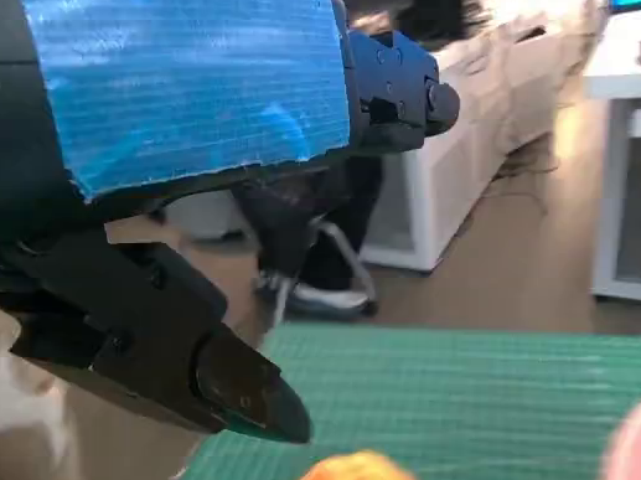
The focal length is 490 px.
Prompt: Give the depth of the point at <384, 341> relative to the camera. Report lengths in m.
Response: 0.41 meters

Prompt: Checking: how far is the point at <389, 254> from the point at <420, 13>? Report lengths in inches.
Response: 34 inches

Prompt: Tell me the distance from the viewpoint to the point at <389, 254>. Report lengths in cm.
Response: 180 centimeters

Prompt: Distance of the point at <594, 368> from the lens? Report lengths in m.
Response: 0.35 meters

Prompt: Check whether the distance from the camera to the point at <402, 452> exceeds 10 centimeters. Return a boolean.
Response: true

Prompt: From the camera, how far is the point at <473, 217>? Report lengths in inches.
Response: 80 inches

